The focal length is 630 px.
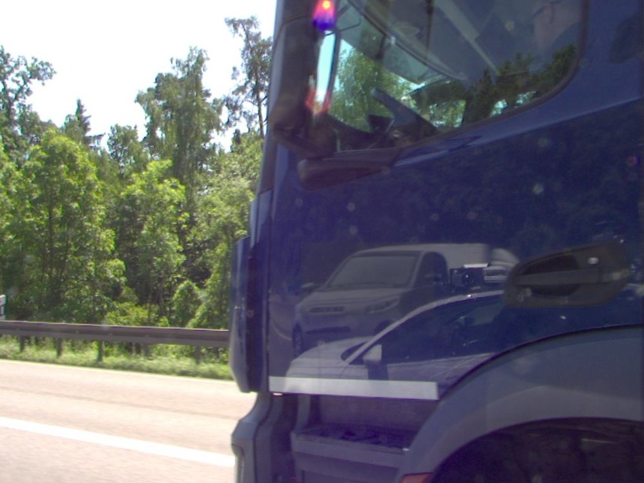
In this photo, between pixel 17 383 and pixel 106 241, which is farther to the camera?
pixel 106 241

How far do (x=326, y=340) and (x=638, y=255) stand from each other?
3.05ft

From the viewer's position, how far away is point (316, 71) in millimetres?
1717

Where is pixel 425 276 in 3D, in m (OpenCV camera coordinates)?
(0.30, 0.10, 1.86)

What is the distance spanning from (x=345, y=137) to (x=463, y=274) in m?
0.50

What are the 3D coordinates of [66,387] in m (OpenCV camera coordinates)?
(-3.95, 2.17, 9.57)

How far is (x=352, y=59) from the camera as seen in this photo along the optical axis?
1554mm

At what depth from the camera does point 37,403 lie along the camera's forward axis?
27.0 feet

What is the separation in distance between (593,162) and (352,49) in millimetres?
687

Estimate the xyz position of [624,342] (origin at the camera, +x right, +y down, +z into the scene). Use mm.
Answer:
(753, 243, 1591)

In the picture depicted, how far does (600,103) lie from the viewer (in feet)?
6.05

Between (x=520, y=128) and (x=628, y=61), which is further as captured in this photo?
(x=520, y=128)

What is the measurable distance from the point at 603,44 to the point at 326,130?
0.78 m

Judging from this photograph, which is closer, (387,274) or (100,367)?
(387,274)

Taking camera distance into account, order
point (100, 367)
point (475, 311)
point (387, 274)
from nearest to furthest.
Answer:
1. point (475, 311)
2. point (387, 274)
3. point (100, 367)

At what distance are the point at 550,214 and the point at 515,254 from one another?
0.14m

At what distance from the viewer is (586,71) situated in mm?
2001

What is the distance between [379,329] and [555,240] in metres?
0.56

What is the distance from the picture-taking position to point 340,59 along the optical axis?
1558mm

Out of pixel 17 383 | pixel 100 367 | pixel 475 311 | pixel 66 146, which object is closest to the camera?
pixel 475 311

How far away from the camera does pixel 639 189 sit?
1.60 m

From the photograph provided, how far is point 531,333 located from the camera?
5.49ft

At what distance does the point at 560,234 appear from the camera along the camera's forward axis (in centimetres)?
168
